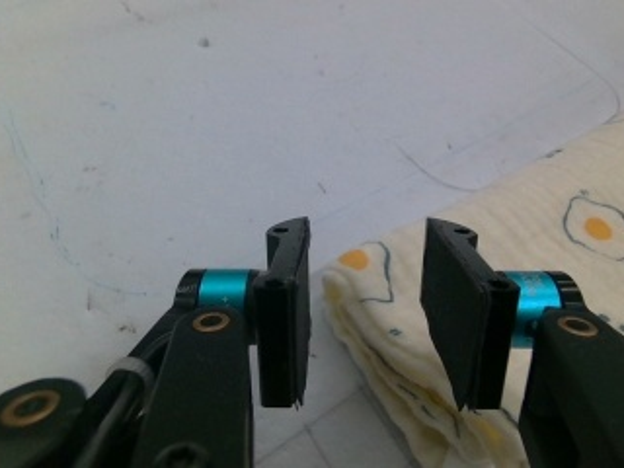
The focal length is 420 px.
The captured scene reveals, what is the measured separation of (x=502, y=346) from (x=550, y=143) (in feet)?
0.549

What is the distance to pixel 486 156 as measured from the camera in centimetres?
18.9

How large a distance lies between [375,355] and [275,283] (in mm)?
61

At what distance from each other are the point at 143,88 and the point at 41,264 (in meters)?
0.090

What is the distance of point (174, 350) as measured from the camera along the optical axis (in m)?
0.063

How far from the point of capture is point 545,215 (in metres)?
0.148

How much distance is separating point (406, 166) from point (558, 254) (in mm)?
69

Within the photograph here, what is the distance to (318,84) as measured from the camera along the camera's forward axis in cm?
20.2

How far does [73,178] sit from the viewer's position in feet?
0.509

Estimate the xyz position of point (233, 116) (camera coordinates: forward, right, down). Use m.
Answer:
(0.183, -0.034, -0.051)

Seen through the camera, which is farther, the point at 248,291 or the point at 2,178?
the point at 2,178

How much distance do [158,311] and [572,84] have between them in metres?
0.243

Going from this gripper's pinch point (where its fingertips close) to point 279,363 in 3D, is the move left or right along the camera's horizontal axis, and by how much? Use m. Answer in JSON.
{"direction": "left", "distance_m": 0.019}

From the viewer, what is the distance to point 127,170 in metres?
0.160

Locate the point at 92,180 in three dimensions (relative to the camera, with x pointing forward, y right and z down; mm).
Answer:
(156, -80, -20)

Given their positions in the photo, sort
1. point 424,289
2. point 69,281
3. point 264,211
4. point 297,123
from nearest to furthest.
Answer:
point 424,289
point 69,281
point 264,211
point 297,123

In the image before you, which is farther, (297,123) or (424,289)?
(297,123)

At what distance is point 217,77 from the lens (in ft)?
0.642

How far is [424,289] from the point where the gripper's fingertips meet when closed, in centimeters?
1.8

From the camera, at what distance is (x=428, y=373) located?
0.105 m

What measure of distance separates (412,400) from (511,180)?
0.311ft

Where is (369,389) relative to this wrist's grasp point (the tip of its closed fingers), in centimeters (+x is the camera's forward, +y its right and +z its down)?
(1.4, 0.3, 4.0)

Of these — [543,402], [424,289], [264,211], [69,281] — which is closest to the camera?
[543,402]

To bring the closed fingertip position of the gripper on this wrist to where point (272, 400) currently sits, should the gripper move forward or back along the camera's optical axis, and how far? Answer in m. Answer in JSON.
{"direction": "back", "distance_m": 0.036}

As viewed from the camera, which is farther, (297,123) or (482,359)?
(297,123)

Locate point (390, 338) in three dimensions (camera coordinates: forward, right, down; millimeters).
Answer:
(113, 21, 28)

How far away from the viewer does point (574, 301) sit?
0.075 meters
